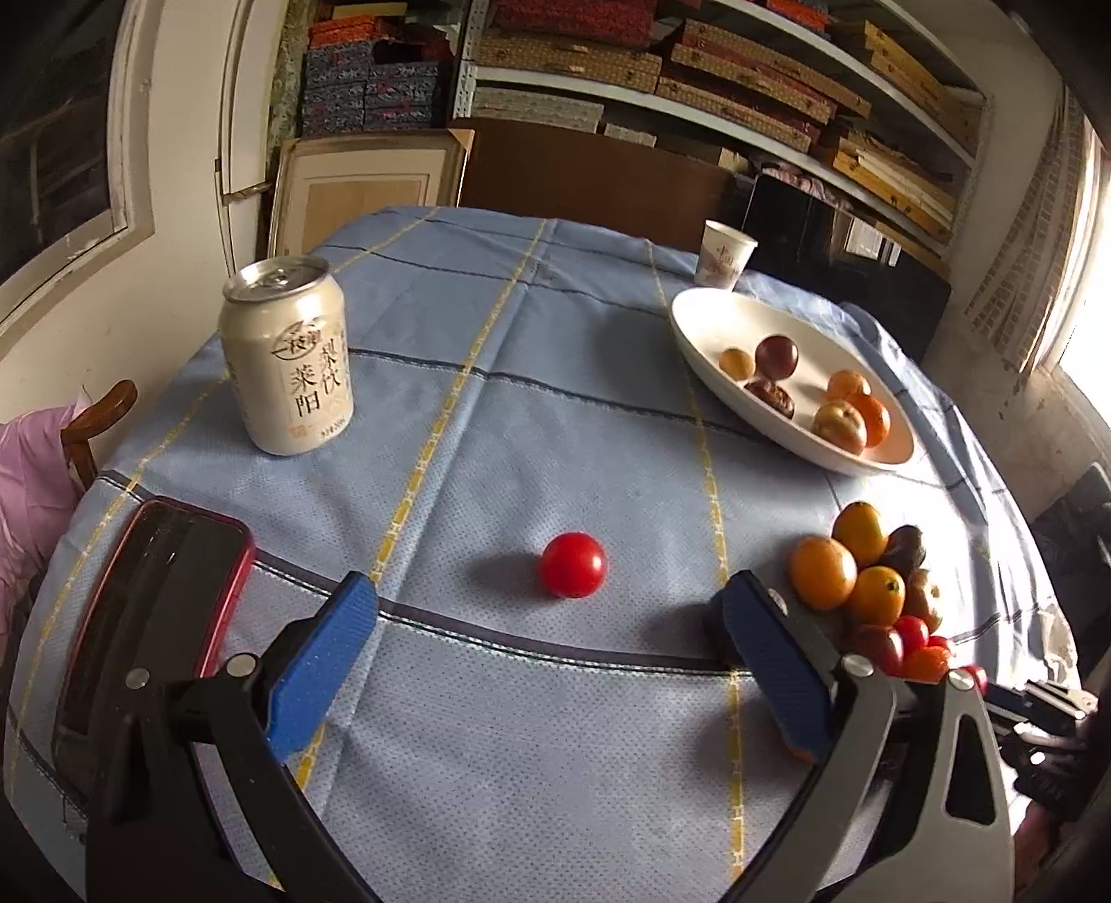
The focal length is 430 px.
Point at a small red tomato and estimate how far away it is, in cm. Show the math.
Position in the image: (573, 562)
Edge pixels: (539, 565), (607, 565)
Size in the image = 607 - 539 = 68 px
Real size ≈ 2.7 cm
Depth = focal length * real size / size in the image = 430 * 2.7 / 68 = 17.1 cm
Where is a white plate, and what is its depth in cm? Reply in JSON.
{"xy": [712, 321], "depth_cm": 37.5}
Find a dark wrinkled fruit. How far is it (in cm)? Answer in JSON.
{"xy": [765, 390], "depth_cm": 27.1}
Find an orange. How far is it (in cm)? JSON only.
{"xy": [823, 569], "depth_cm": 17.6}
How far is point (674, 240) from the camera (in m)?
1.190
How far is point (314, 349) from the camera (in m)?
0.165
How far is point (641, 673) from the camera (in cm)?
15.4
